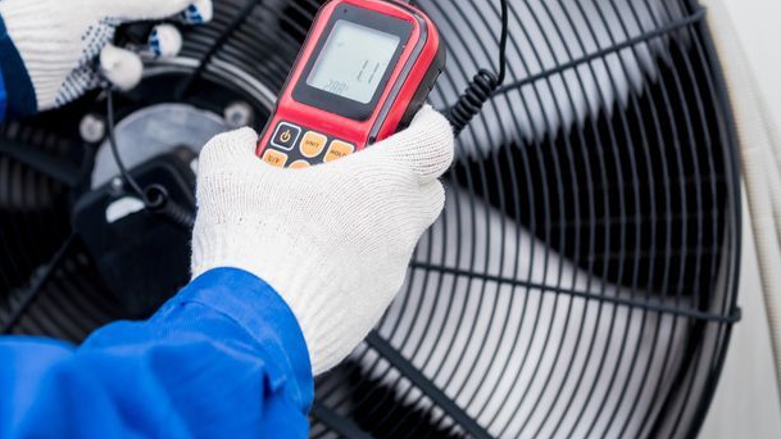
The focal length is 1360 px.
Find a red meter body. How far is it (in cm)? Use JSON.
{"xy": [353, 80], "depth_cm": 75.8}
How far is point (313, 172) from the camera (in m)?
0.730
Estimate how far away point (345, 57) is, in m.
0.763
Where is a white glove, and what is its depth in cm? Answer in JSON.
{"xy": [323, 225], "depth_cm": 72.8}
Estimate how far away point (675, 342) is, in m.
0.859
